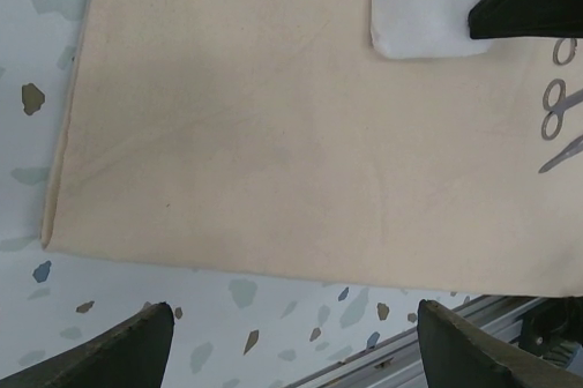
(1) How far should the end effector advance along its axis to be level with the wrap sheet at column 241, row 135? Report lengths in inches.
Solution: 4.5 inches
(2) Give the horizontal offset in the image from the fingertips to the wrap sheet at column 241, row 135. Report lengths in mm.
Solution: 32 millimeters left
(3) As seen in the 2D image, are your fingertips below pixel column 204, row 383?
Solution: no
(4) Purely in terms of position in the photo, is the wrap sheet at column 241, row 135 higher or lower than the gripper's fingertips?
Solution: higher
